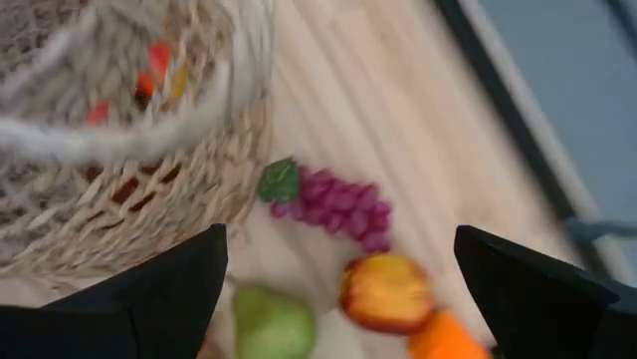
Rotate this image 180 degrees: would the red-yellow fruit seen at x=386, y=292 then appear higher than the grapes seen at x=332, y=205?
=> Yes
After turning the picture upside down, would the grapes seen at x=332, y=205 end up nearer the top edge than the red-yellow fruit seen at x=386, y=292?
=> No
